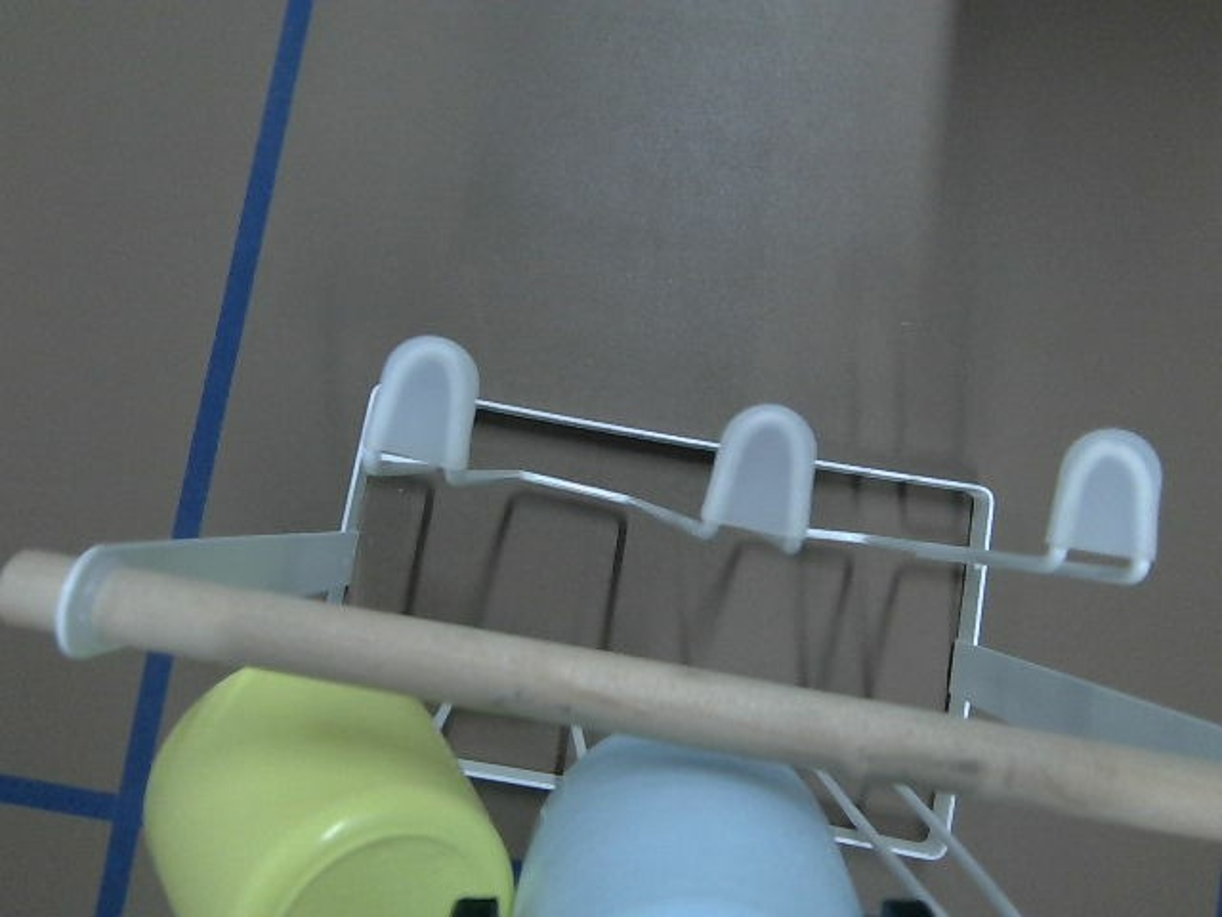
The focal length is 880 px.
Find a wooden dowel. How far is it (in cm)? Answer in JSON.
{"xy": [482, 669], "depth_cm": 15.2}
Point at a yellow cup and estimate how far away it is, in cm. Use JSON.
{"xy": [308, 797], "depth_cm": 17.0}
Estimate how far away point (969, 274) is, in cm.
33.9
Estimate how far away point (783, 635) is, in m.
0.325
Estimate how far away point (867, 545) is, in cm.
32.8
